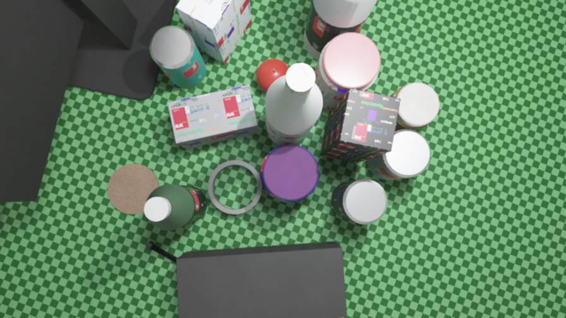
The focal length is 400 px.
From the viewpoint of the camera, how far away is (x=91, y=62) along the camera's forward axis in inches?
27.61

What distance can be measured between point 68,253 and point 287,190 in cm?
40.0

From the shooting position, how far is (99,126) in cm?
70.3

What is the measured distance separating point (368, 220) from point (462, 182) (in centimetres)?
24.1

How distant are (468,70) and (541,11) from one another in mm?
181

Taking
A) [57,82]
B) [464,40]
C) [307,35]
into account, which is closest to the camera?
[57,82]

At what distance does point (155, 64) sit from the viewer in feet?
2.31

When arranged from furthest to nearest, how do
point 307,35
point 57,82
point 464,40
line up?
point 464,40
point 307,35
point 57,82

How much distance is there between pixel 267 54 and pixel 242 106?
0.14m

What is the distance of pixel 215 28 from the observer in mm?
573

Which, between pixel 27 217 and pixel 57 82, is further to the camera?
pixel 27 217

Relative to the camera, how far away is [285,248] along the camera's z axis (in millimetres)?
644

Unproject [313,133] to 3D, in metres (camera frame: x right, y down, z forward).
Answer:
(0.054, -0.045, 0.714)

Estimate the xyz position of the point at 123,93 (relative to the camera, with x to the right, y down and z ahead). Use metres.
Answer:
(-0.277, -0.113, 0.699)

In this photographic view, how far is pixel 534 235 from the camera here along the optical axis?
0.71m

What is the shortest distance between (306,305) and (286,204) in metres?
0.17

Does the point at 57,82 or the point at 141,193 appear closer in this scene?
the point at 57,82

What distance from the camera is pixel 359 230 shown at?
0.70 metres

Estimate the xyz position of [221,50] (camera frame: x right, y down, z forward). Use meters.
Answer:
(-0.100, -0.176, 0.654)

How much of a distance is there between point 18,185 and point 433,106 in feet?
1.91

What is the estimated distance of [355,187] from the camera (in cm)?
58.6

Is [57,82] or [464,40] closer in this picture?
[57,82]

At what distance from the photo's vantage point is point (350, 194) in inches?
23.01
